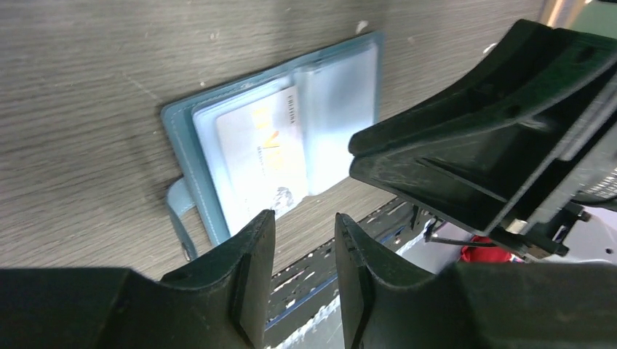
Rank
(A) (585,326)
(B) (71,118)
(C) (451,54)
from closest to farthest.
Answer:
(A) (585,326), (B) (71,118), (C) (451,54)

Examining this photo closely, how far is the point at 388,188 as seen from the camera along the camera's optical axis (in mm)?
176

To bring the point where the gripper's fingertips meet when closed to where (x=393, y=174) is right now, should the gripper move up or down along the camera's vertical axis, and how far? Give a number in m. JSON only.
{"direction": "up", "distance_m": 0.019}

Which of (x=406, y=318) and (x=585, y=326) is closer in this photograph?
(x=585, y=326)

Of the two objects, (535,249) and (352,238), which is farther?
(535,249)

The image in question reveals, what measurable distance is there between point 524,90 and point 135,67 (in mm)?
171

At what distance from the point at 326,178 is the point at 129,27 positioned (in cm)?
15.4

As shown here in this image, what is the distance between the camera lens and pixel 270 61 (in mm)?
174

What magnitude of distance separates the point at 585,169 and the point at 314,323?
12.08 inches

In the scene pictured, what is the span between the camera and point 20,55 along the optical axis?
0.351 ft

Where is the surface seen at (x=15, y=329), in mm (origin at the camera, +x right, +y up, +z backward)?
(-29, -15, -31)

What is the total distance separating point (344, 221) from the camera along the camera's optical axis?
121 mm

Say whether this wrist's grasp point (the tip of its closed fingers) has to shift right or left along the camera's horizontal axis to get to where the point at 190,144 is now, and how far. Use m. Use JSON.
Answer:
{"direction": "left", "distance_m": 0.057}

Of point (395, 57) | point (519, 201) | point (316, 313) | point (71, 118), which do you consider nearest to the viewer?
point (71, 118)

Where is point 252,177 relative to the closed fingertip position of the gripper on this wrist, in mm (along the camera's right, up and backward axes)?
(-31, 18, -39)

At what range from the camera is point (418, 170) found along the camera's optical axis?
16.7cm

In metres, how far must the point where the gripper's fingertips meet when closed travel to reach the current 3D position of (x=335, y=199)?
0.135

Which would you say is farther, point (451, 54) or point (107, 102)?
point (451, 54)

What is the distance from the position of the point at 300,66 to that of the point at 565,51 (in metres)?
0.127

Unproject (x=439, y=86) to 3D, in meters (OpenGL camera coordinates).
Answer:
(0.134, 0.091, -0.318)

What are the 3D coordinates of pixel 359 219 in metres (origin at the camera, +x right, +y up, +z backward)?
(0.054, -0.045, -0.333)

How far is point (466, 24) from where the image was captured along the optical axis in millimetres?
297

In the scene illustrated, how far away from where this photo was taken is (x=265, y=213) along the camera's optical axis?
0.137m

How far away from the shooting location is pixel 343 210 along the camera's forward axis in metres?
0.301

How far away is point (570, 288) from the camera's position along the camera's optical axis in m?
0.033

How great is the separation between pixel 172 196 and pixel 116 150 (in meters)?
0.038

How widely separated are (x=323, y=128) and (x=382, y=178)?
0.190 ft
